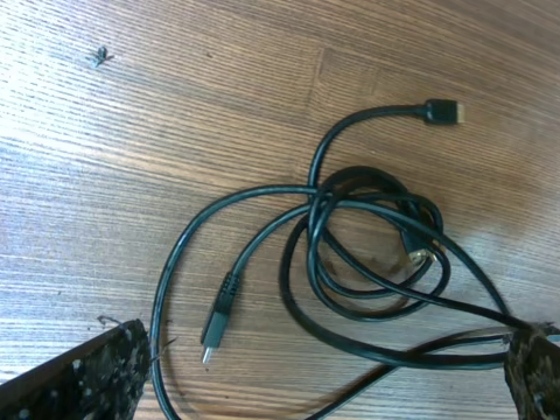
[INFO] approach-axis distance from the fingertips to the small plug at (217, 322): 11 centimeters.
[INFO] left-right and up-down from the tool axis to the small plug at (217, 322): Left by 7 centimeters, down by 9 centimeters.
